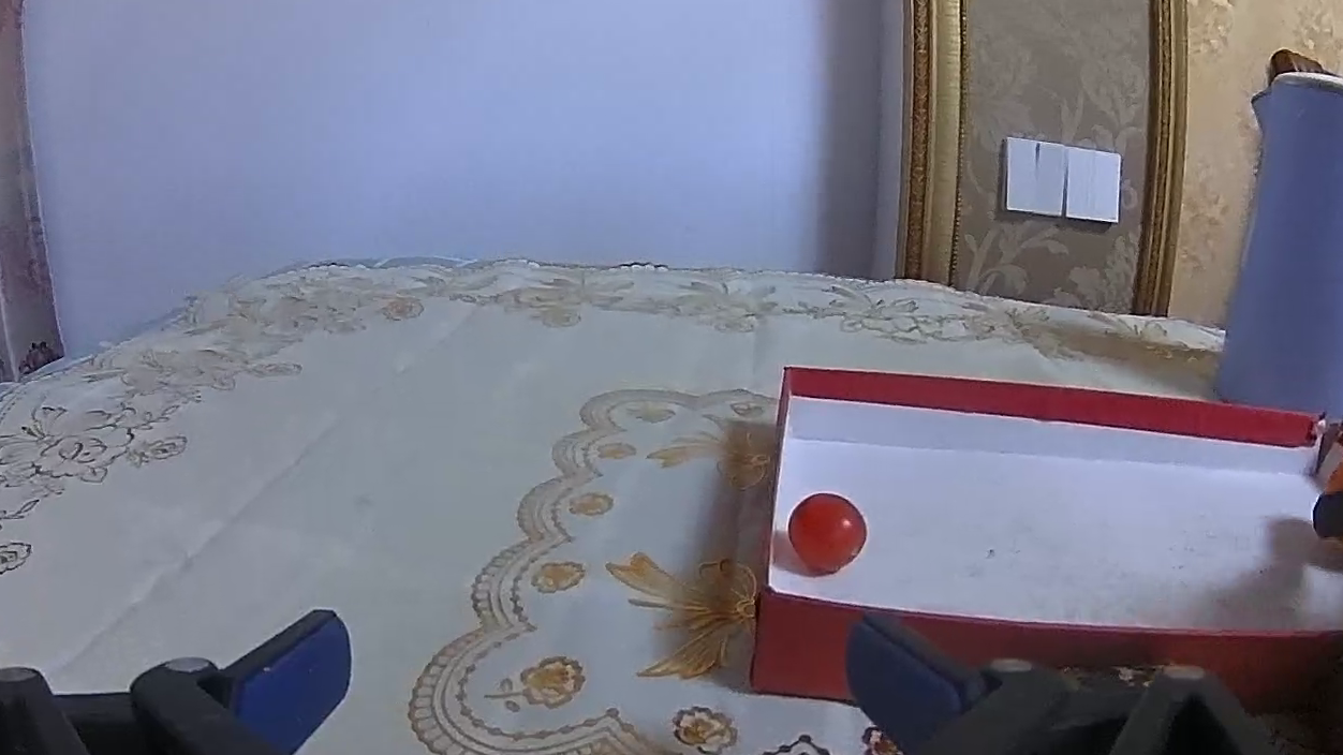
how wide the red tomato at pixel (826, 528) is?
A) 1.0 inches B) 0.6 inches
A)
